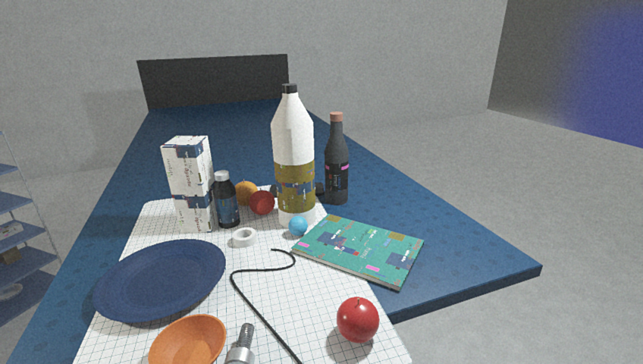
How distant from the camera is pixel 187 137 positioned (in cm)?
70.0

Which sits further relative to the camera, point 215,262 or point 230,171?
point 230,171

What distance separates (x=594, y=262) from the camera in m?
1.93

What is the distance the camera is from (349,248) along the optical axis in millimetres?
650

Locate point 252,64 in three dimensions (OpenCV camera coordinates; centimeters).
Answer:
(-43.7, -74.6, 207.1)

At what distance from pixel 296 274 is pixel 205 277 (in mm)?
164

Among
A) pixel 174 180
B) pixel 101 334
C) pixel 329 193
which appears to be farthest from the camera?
pixel 329 193

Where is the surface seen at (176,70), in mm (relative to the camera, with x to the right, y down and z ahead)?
(-866, -662, 1940)

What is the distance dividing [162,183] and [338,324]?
756mm

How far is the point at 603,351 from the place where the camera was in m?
1.40

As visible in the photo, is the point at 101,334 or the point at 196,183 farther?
the point at 196,183

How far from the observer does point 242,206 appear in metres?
0.84

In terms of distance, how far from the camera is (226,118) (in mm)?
1709

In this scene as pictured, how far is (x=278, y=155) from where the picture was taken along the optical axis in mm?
675

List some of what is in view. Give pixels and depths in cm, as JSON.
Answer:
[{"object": "bottle", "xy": [225, 201], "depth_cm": 71.5}, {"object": "ball", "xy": [298, 226], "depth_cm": 68.8}]

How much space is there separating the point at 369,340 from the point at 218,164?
0.82 m

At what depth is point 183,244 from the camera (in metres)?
0.67

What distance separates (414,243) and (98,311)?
0.56 metres
